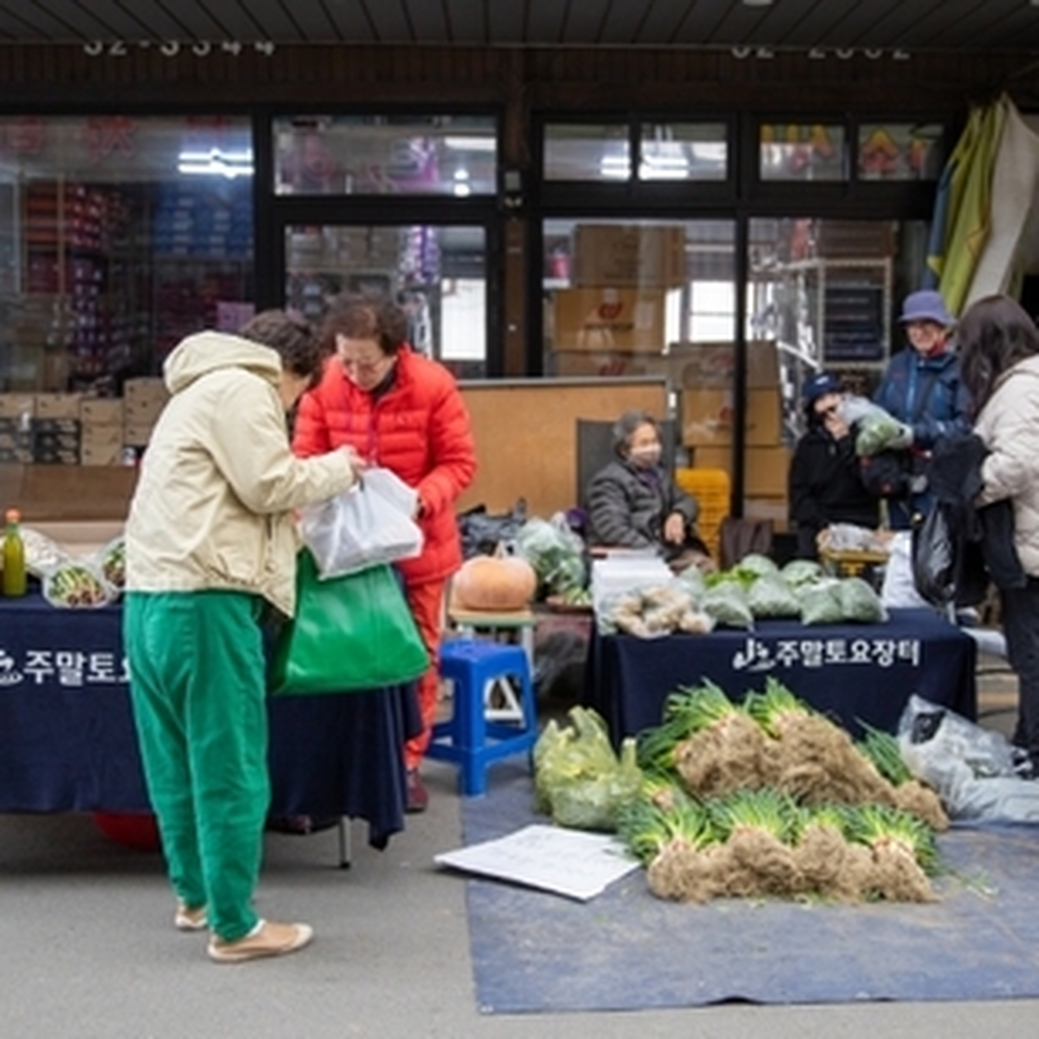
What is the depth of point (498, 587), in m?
6.84
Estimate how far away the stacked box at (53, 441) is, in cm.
1069.5
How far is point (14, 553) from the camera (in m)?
5.57
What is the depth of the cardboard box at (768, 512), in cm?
1072.7
